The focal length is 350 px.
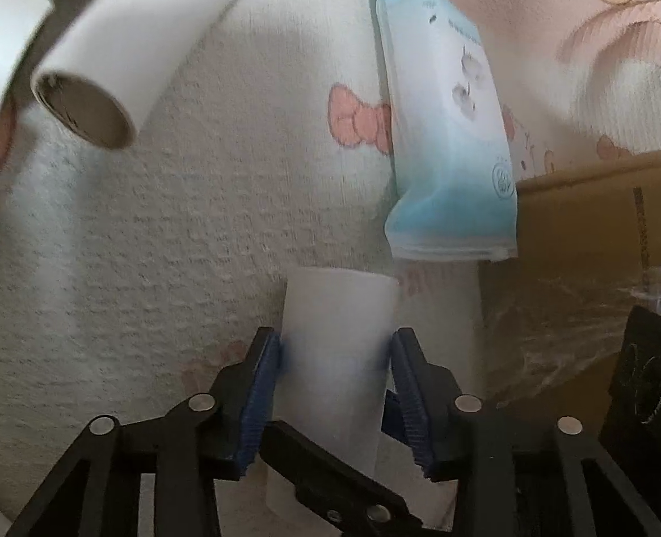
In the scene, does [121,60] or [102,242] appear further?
[102,242]

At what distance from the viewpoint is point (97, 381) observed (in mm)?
95

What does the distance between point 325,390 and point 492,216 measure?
0.135 meters

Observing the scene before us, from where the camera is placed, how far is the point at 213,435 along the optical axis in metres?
0.072

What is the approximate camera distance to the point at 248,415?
79 mm

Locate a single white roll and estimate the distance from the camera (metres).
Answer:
(338,319), 0.111 metres

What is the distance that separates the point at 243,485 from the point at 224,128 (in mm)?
149

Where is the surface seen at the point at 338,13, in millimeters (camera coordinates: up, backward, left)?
(146, -161, -3)

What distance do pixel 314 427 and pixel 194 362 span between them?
1.92 inches

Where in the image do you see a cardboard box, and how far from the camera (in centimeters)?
[605, 223], 15.6 centimeters

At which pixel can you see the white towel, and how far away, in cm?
(179, 240), 11.6 cm

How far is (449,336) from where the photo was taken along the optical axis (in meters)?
0.207

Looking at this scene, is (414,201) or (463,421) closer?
(463,421)

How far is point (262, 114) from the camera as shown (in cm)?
13.6

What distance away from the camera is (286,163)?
14.3 cm

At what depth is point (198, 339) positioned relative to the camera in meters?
0.119

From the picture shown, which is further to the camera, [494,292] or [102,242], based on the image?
[494,292]

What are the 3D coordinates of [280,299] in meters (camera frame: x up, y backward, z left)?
(-0.013, -0.141, 0.020)

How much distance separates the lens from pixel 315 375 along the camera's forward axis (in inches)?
4.36

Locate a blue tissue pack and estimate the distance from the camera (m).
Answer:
(446, 126), 0.158 m

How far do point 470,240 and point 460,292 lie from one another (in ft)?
0.163
